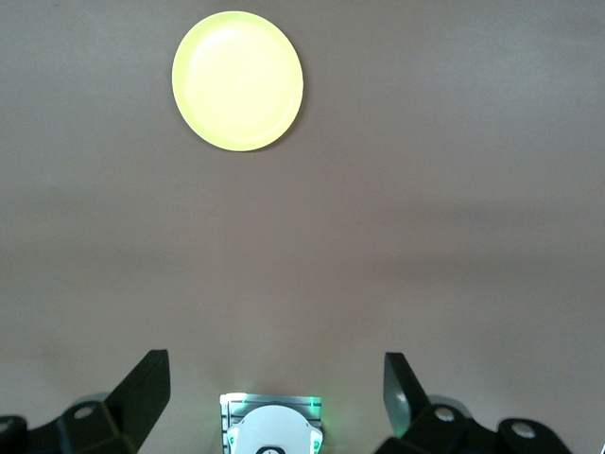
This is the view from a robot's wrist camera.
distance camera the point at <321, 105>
Depth: 21.2 in.

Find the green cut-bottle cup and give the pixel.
There isn't a green cut-bottle cup in this view.

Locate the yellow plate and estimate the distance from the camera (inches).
<236, 80>, 20.8 in

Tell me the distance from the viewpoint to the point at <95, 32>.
About 20.1 in from the camera.

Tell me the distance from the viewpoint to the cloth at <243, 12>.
I can't spot any cloth.

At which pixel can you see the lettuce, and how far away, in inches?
I don't see the lettuce anywhere in the frame.

